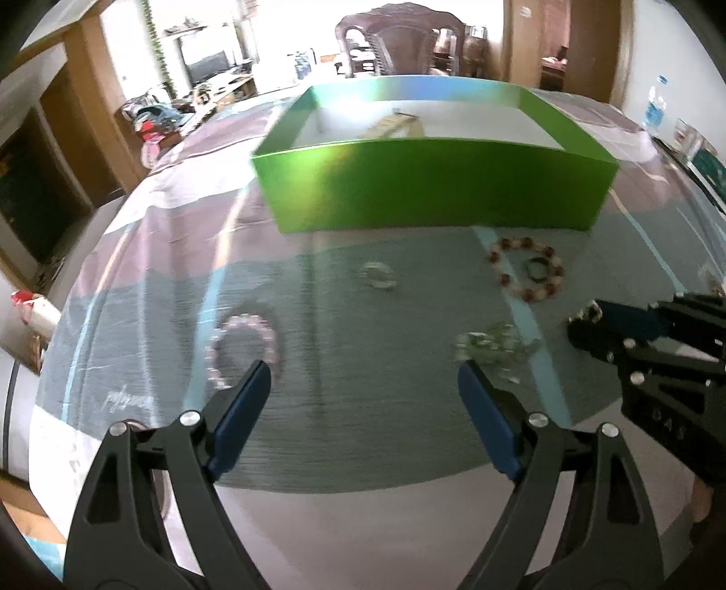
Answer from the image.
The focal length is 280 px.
Which one is closer up, the spot at (279, 268) or the spot at (544, 492)? Answer: The spot at (544, 492)
From this vantage point, how far off is the spot at (224, 309)? Answer: About 17.9 cm
What's the camera-distance offset of the spot at (341, 121) beyond the spot at (224, 483)? Answer: About 19.9 cm
